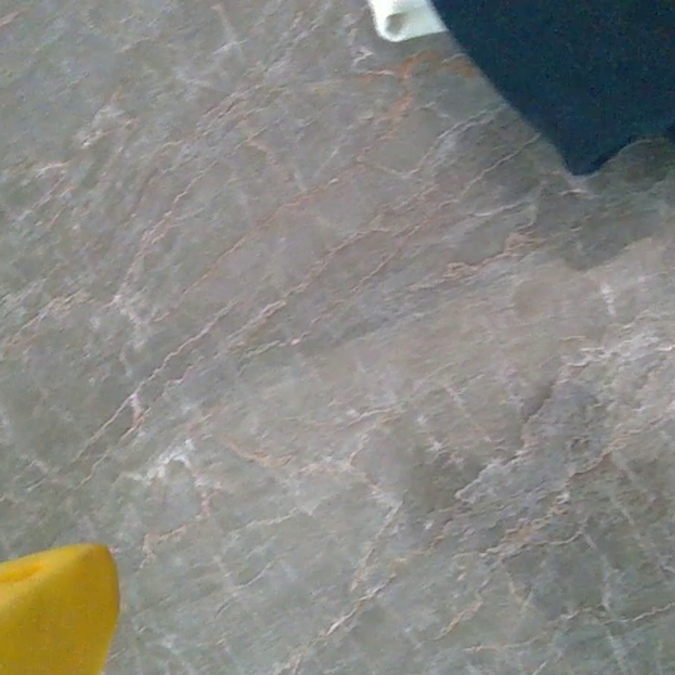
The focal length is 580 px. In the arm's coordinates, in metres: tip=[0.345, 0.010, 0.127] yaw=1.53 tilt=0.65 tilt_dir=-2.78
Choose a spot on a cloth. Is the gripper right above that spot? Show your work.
Cloth: pixel (608, 73)
Spot straight below the gripper: (498, 495)
Error right in the image ≈ 0.038 m
Error up in the image ≈ 0.107 m
Image right, in the arm's axes = (cos(yaw), sin(yaw)) = (cos(1.53), sin(1.53)) = (0.041, 0.999)
Image up, in the arm's axes = (-sin(yaw), cos(yaw)) = (-0.999, 0.041)
Move = error right × image right + error up × image up = 0.038 × (0.041, 0.999) + 0.107 × (-0.999, 0.041) = (-0.105, 0.042) m
New position = tip + move = (0.345, 0.010) + (-0.105, 0.042) = (0.240, 0.052) m
Length of the move = √((-0.105)² + 0.042²) = 0.113 m
Lined up (within 0.02 m)? 0.113 ≥ 0.02, so no
